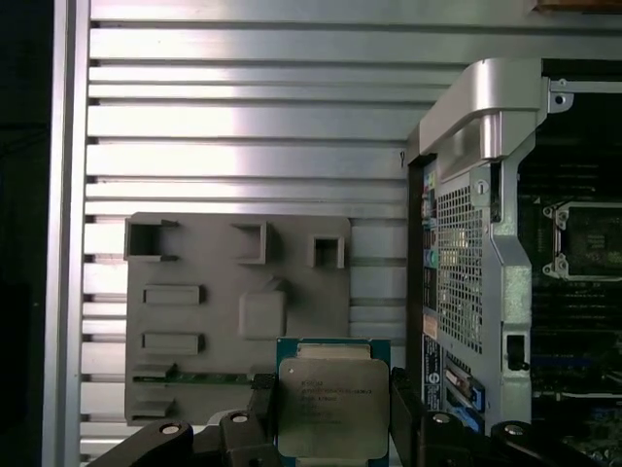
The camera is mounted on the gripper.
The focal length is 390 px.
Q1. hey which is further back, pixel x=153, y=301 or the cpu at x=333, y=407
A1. pixel x=153, y=301

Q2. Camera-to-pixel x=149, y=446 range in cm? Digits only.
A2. 9.3

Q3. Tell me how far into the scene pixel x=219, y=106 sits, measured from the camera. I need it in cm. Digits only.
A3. 39.1

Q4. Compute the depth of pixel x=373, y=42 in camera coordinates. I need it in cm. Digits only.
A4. 39.2

